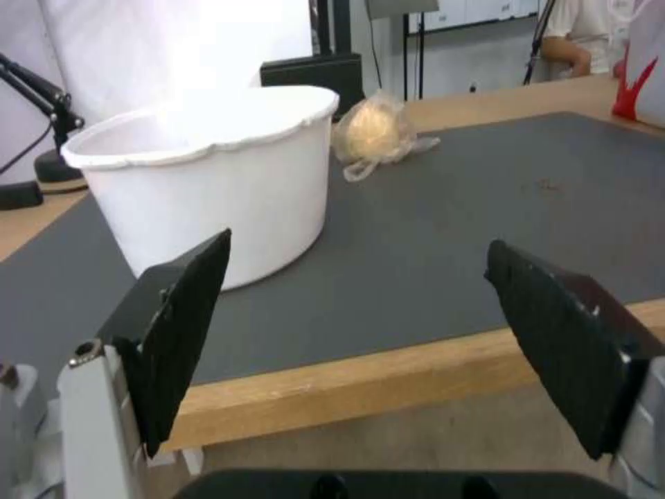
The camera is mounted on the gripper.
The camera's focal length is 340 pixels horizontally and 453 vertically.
> Can you tell how far the spot at pixel x=222, y=48 is from the camera in inches? Round it. Format: JSON
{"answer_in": 30}
> From the camera, how far is the spot at pixel x=314, y=296 in inches? Round it. Format: JSON
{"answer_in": 10}
> How far is the spot at pixel x=542, y=301 from where the picture was taken in inches? Round it. Format: JSON
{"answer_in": 4}
> How far is it from the spot at pixel x=61, y=285 over to the spot at pixel x=322, y=353 in inches? Round it. Format: JSON
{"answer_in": 10}
> When you look at this picture and think about how far things are from the camera, which would you say is nearer, the spot at pixel x=48, y=345 or the spot at pixel x=61, y=285? Format: JSON
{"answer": "spot at pixel x=48, y=345"}
> Quick one: depth of the spot at pixel x=322, y=353 in inches? Round it. Format: JSON
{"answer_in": 8}
> Less than 25 inches from the camera: is that where the spot at pixel x=293, y=243 is? Format: JSON
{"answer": true}
> how far the spot at pixel x=542, y=301 from the spot at pixel x=314, y=296
I need it in inches. Round it. Format: JSON
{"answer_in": 7}
